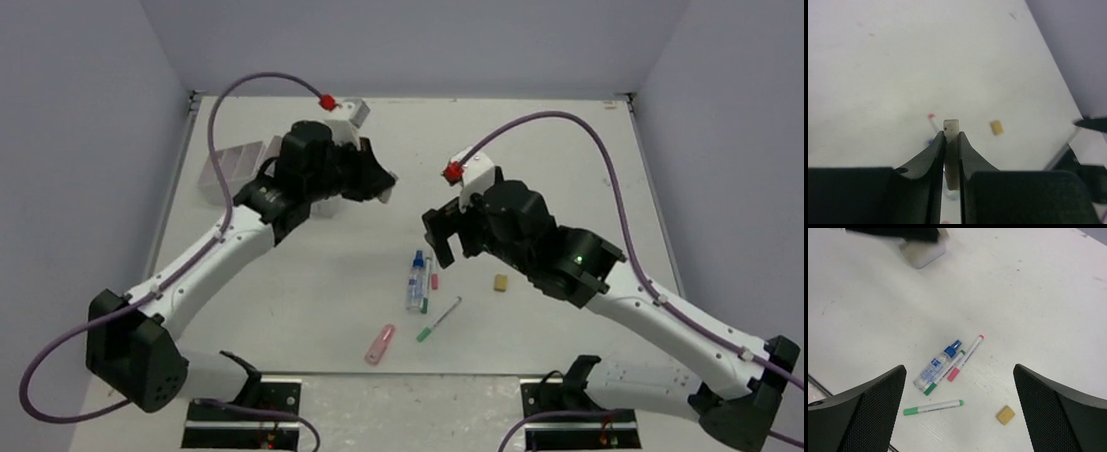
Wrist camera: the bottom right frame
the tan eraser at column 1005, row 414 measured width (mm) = 33
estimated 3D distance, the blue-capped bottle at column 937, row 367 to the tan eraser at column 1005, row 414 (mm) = 169
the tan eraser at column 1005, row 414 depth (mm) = 370
